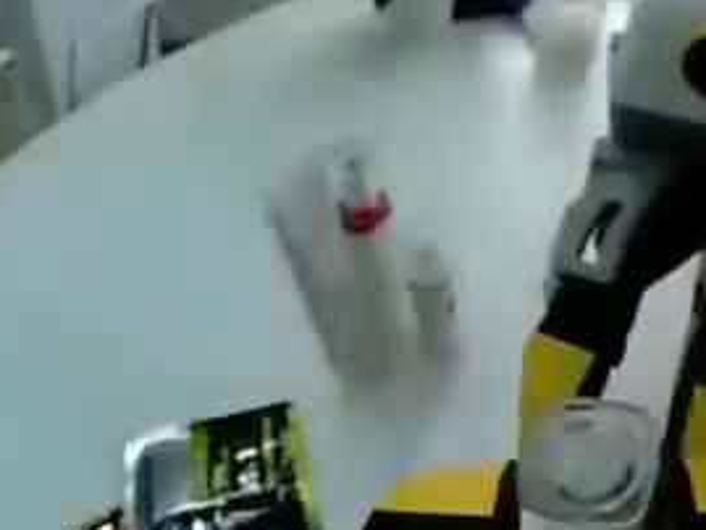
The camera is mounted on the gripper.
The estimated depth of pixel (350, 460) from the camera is 38.7 centimetres.
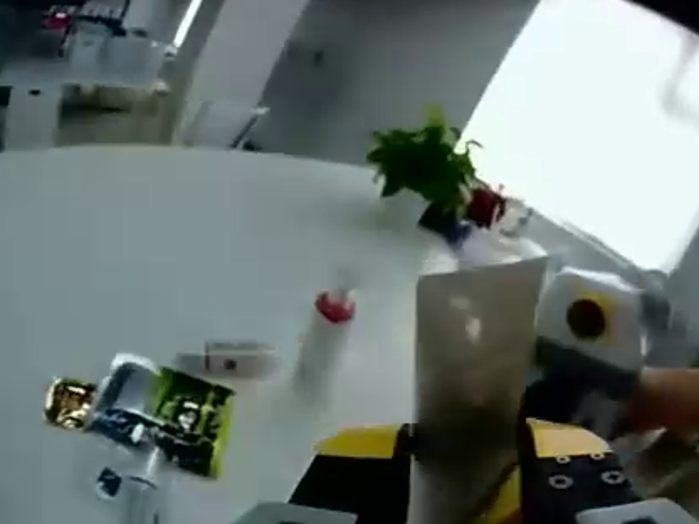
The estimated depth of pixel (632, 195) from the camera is 165.4 centimetres.
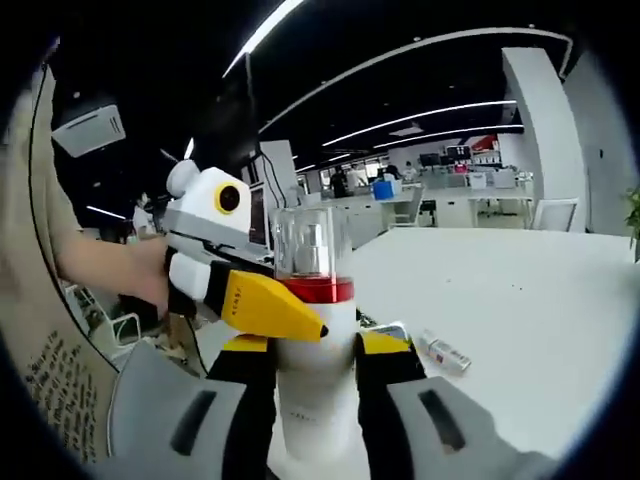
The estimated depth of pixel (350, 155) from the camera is 571.5 centimetres.
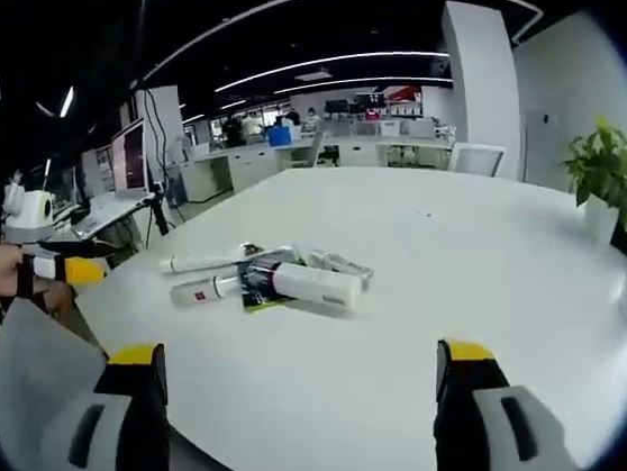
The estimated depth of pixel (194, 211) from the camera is 319.0 centimetres.
